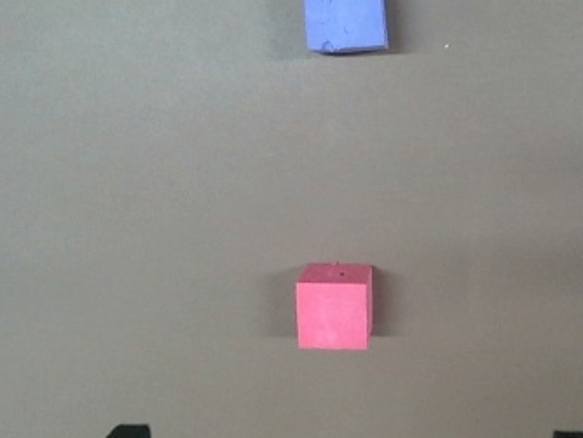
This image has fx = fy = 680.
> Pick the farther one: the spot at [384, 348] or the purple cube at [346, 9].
The spot at [384, 348], by depth.
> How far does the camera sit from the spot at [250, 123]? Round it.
Maybe 0.61 metres.
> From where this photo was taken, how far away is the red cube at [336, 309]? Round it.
The depth is 0.57 metres.
